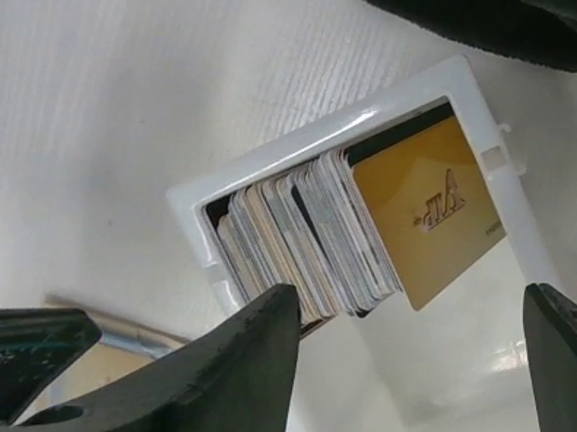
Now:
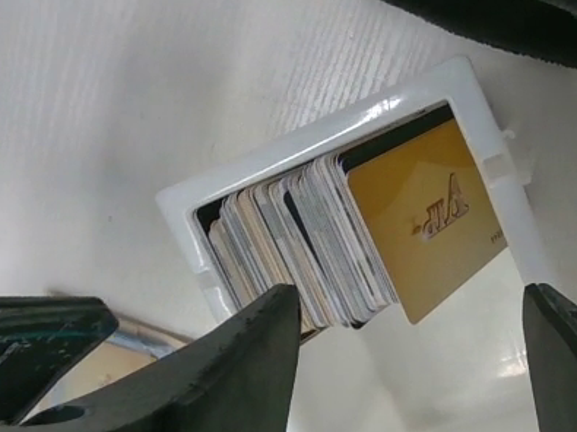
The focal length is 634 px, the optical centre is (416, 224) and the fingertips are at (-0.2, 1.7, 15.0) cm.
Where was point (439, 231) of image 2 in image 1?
[438, 223]
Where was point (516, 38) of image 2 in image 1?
[506, 42]
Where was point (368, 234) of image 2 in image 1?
[373, 224]
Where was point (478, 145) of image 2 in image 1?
[476, 138]
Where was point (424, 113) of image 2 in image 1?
[424, 110]
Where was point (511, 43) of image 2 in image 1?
[502, 46]
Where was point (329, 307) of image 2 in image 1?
[335, 296]
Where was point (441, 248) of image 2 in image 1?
[440, 240]
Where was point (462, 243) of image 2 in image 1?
[459, 235]
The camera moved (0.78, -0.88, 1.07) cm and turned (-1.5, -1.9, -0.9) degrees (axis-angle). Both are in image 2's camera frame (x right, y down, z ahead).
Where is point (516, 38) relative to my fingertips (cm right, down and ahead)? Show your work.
Same point in image 1: (506, 42)
Lens distortion: small
Without the rotation = (506, 42) rotated by (1.5, 1.9, 0.9) degrees = (531, 24)
Parallax in x = 531 - 516 = 15 px
Pixels from centre = 531 - 416 = 115 px
Depth = (focal length × move right - pixels from centre × move ahead) / parallax = (634 × 0.78 - 115 × 1.07) / 15 = (494.52 - 123.05) / 15 = 371.47 / 15 = 24.8 cm
Right of the camera = (x - centre x) × depth / focal length = (516 - 416) × 24.8 / 634 = 3.9 cm
Down from the camera = (y - centre y) × depth / focal length = (38 - 224) × 24.8 / 634 = -7.3 cm
From the fingertips = (right, down, depth) - fingertips = (3.9, -7.3, 24.8) - (-0.2, 1.7, 15.0) = (4.1, -9.0, 9.8) cm
If I closed now, would that point be between the fingertips? no
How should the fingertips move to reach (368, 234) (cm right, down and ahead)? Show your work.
Same point in image 1: (373, 224)
Lens distortion: small
Without the rotation = (373, 224) rotated by (1.5, 1.9, 0.9) degrees = (394, 207)
Parallax in y = 207 - 234 = -27 px
Pixels from centre = 207 - 224 = -17 px
Depth = (focal length × move down - pixels from centre × move ahead) / parallax = (634 × (-0.88) - (-17) × 1.07) / (-27) = (-557.92 - (-18.19)) / (-27) = -539.73 / (-27) = 20.0 cm
Right of the camera = (x - centre x) × depth / focal length = (368 - 416) × 20.0 / 634 = -1.5 cm
Down from the camera = (y - centre y) × depth / focal length = (234 - 224) × 20.0 / 634 = 0.3 cm
From the fingertips = (right, down, depth) - fingertips = (-1.5, 0.3, 20.0) - (-0.2, 1.7, 15.0) = (-1.3, -1.4, 5.0) cm
If I closed now, would that point be between the fingertips? no
